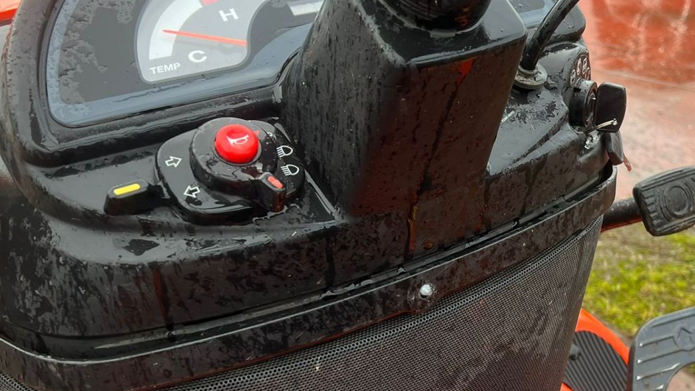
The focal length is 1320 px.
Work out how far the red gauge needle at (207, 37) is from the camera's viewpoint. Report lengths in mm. In camera coordinates, the red gauge needle at (207, 37) has a depth of 811 mm.
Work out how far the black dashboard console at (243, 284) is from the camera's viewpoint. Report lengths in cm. Along the camera's viewing axis, the black dashboard console at (243, 284) is 75.0 cm out.
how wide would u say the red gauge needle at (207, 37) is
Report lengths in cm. The red gauge needle at (207, 37) measures 0.3 cm across.
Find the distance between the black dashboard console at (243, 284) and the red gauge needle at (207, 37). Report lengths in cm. The 3D distance between the black dashboard console at (243, 284) and the red gauge needle at (207, 37) comes to 16.6 cm.
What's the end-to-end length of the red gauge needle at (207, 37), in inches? The real-world length of the red gauge needle at (207, 37) comes to approximately 2.0 in.
